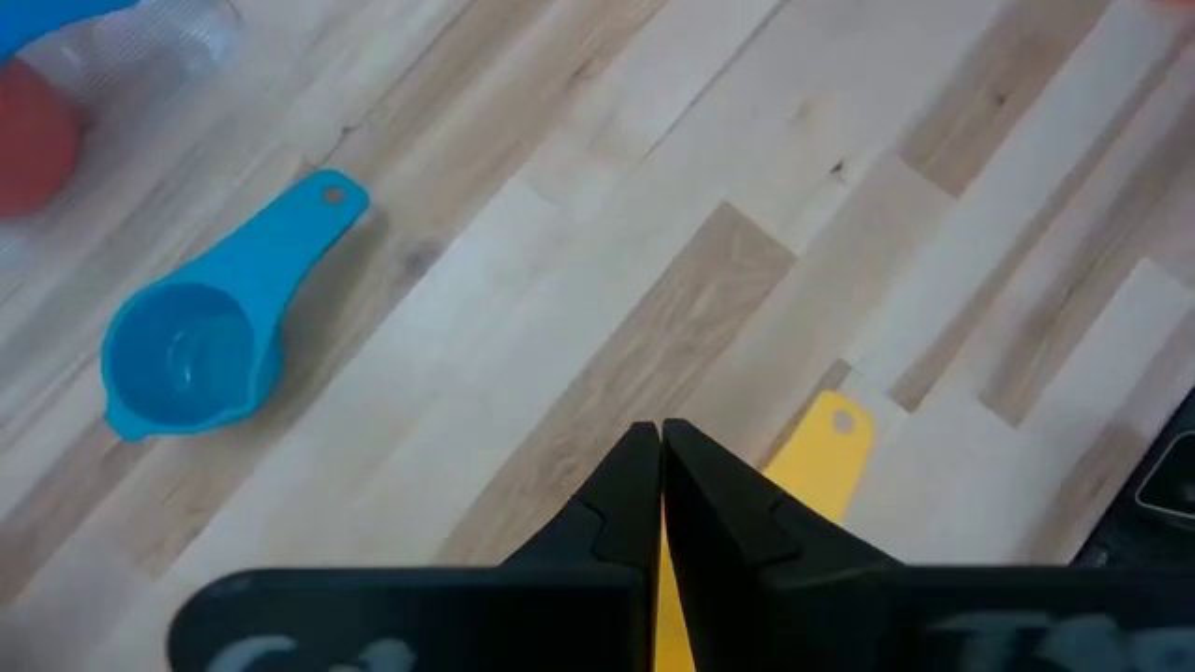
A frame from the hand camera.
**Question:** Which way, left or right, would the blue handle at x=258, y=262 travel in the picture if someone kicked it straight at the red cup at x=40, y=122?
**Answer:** left

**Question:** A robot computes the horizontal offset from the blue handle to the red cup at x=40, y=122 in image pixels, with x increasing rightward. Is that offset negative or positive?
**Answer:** negative

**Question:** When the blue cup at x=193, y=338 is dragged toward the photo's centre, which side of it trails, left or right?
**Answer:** left

